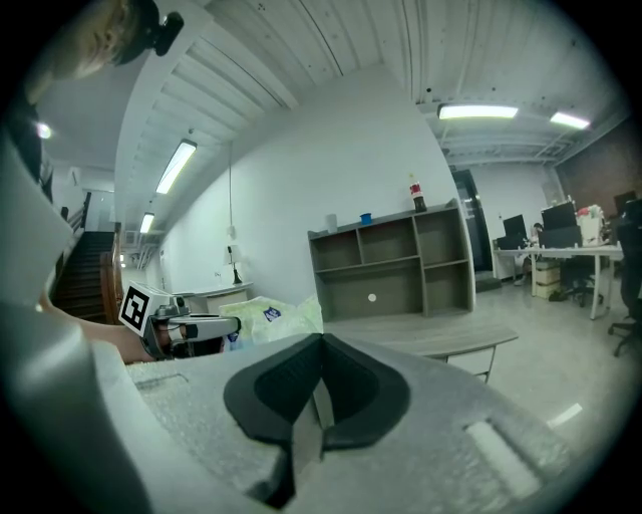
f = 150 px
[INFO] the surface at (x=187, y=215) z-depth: 210.3 cm
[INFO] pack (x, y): (x=269, y=317)
